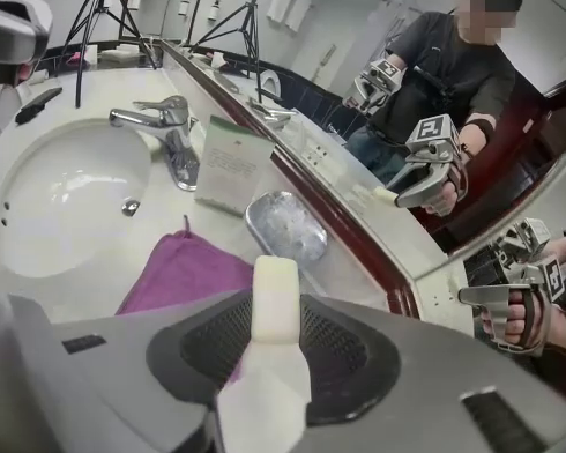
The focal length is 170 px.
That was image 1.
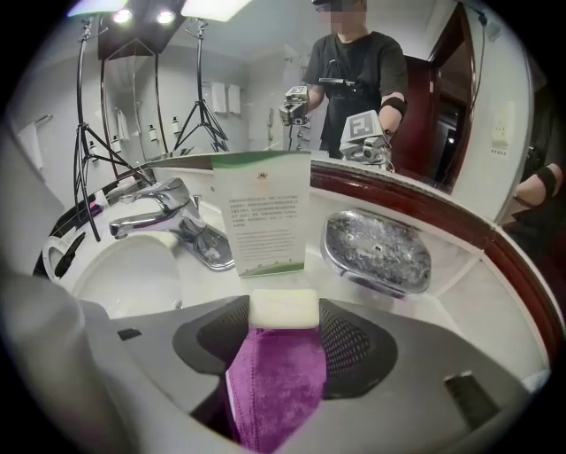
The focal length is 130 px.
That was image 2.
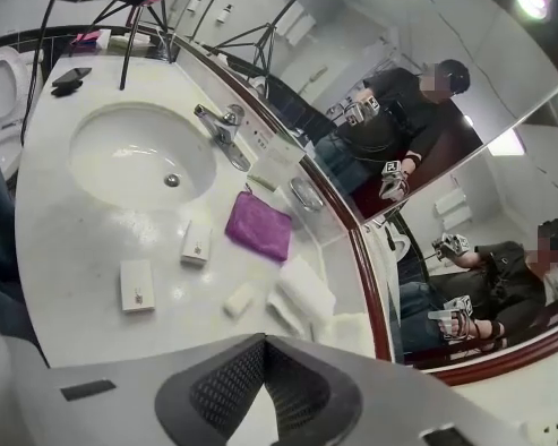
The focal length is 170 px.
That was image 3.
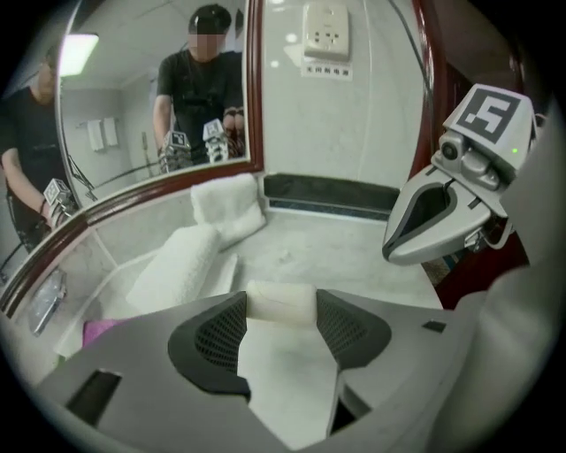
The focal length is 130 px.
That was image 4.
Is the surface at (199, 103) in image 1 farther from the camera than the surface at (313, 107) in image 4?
Yep
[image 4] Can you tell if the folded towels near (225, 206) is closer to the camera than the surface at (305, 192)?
Yep
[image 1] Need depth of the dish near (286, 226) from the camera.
215 mm
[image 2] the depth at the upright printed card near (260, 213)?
135 mm
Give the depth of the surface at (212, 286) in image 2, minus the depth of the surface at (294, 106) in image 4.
-57 mm
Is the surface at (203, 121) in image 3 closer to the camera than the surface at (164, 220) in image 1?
Nope
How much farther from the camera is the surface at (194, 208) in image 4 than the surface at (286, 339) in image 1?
106 mm
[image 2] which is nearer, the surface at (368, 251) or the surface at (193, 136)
The surface at (368, 251)
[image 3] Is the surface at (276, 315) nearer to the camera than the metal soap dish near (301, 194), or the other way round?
The surface at (276, 315)
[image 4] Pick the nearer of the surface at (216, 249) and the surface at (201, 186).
The surface at (216, 249)
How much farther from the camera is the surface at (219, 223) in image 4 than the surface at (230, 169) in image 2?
125 mm
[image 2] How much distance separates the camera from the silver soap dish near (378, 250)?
101 mm
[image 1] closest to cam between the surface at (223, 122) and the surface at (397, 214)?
The surface at (223, 122)
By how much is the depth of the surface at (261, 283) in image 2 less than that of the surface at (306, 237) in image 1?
51 mm
